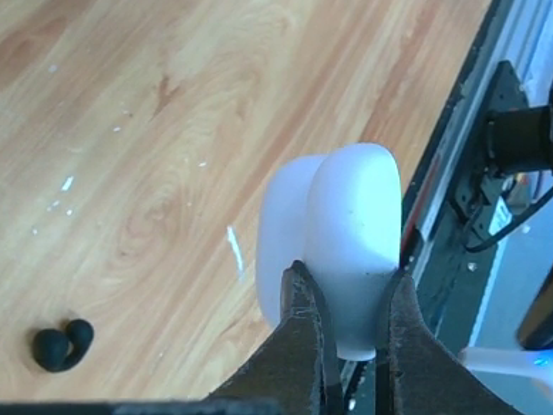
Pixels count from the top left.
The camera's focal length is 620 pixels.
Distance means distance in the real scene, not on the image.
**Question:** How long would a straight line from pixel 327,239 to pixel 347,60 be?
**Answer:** 34.2 cm

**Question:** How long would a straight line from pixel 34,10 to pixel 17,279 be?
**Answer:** 12.3 cm

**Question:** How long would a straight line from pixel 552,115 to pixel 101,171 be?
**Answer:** 39.5 cm

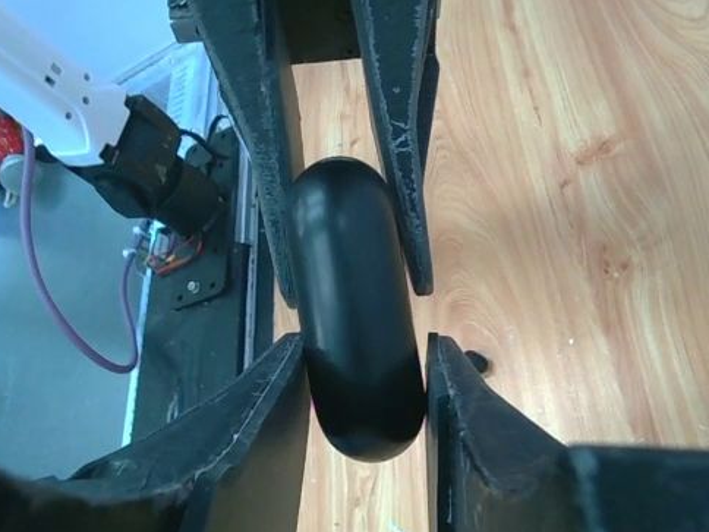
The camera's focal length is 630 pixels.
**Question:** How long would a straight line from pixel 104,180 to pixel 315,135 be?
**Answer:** 19.5 cm

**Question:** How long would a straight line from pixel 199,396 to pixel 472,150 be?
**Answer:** 30.7 cm

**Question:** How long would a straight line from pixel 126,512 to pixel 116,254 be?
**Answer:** 70.0 cm

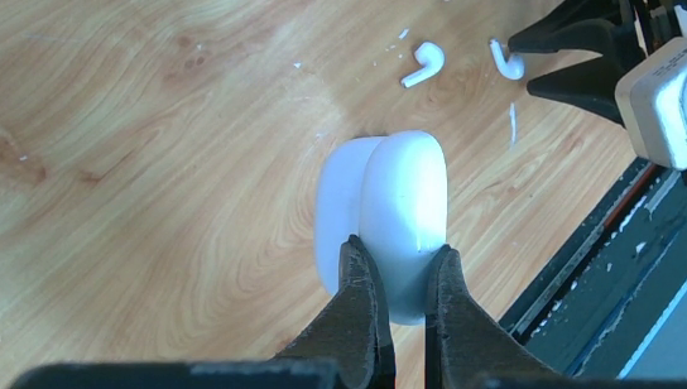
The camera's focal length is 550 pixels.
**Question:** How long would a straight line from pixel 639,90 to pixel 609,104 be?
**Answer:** 10.7 cm

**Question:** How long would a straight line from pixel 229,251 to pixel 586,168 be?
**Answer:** 28.1 cm

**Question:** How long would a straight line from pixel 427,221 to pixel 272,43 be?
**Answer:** 19.0 cm

